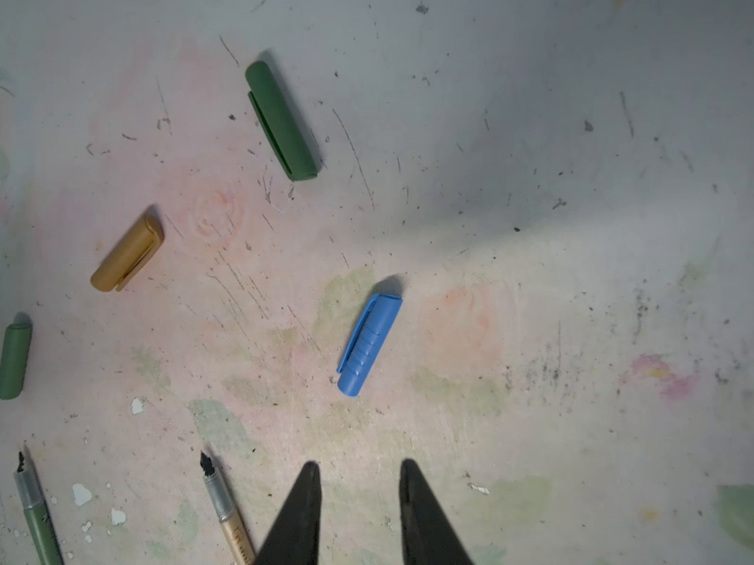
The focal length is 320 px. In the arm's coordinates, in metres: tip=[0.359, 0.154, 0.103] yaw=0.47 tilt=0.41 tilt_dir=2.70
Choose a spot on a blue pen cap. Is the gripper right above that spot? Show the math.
Blue pen cap: pixel (370, 345)
Going straight down, the gripper lands at: (392, 368)
Offset right in the picture ≈ -0.010 m
Offset up in the picture ≈ 0.015 m
Picture right, in the arm's axes = (cos(yaw), sin(yaw)) = (cos(0.47), sin(0.47)) = (0.892, 0.453)
Picture up, in the arm's axes = (-sin(yaw), cos(yaw)) = (-0.453, 0.892)
Move = offset right × picture right + offset up × picture up = -0.010 × (0.892, 0.453) + 0.015 × (-0.453, 0.892) = (-0.016, 0.009) m
New position = tip + move = (0.359, 0.154) + (-0.016, 0.009) = (0.343, 0.163) m
Distance to move = √((-0.016)² + 0.009²) = 0.018 m
Lined up (within 0.02 m)? 0.018 < 0.02, so yes
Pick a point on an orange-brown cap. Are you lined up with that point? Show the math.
Orange-brown cap: pixel (127, 254)
Going straight down, the gripper lands at: (392, 368)
Offset right in the picture ≈ -0.158 m
Offset up in the picture ≈ 0.059 m
Picture right, in the arm's axes = (cos(yaw), sin(yaw)) = (cos(0.47), sin(0.47)) = (0.892, 0.453)
Picture up, in the arm's axes = (-sin(yaw), cos(yaw)) = (-0.453, 0.892)
Move = offset right × picture right + offset up × picture up = -0.158 × (0.892, 0.453) + 0.059 × (-0.453, 0.892) = (-0.168, -0.019) m
New position = tip + move = (0.359, 0.154) + (-0.168, -0.019) = (0.191, 0.135) m
Distance to move = √((-0.168)² + (-0.019)²) = 0.169 m
Lined up (within 0.02 m)? 0.169 ≥ 0.02, so no
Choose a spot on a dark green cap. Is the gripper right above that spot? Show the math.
Dark green cap: pixel (282, 122)
Going straight down, the gripper lands at: (392, 368)
Offset right in the picture ≈ -0.055 m
Offset up in the picture ≈ 0.121 m
Picture right, in the arm's axes = (cos(yaw), sin(yaw)) = (cos(0.47), sin(0.47)) = (0.892, 0.453)
Picture up, in the arm's axes = (-sin(yaw), cos(yaw)) = (-0.453, 0.892)
Move = offset right × picture right + offset up × picture up = -0.055 × (0.892, 0.453) + 0.121 × (-0.453, 0.892) = (-0.104, 0.083) m
New position = tip + move = (0.359, 0.154) + (-0.104, 0.083) = (0.255, 0.237) m
Distance to move = √((-0.104)² + 0.083²) = 0.133 m
Lined up (within 0.02 m)? 0.133 ≥ 0.02, so no
